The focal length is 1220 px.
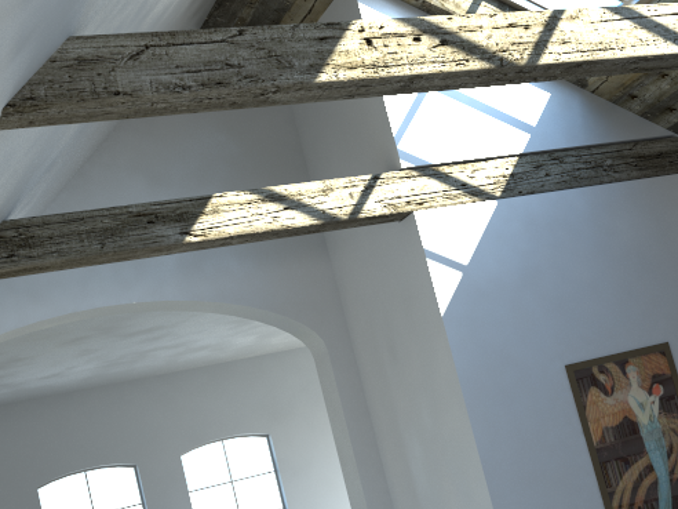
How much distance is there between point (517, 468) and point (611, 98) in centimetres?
238

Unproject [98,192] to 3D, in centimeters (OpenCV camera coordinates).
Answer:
(-141, -36, 744)

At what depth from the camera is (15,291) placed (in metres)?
7.11

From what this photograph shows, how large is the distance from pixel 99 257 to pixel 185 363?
20.6 ft

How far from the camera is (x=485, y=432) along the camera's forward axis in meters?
6.45

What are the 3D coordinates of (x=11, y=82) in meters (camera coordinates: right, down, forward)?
(-0.98, -0.52, 3.83)

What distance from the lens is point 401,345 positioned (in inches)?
278

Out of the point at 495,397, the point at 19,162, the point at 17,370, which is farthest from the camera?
the point at 17,370

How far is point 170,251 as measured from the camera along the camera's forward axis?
20.6ft

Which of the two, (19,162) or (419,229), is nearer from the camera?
(19,162)

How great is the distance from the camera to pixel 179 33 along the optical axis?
4.28 meters

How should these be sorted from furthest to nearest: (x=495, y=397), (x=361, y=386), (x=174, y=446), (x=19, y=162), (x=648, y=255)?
(x=174, y=446) > (x=361, y=386) > (x=648, y=255) > (x=495, y=397) > (x=19, y=162)

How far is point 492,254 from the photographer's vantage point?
267 inches

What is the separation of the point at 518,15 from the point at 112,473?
8.54 m

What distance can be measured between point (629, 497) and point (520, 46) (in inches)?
118

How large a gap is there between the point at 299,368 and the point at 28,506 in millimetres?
3027

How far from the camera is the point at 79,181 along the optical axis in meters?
7.42

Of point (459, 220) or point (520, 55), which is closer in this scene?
point (520, 55)

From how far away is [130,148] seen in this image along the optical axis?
7.59 metres

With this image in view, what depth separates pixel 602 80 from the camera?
719cm

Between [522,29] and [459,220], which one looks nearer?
[522,29]

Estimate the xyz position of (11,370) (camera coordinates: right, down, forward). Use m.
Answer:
(-2.66, 0.95, 10.33)

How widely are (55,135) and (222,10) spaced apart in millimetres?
2423
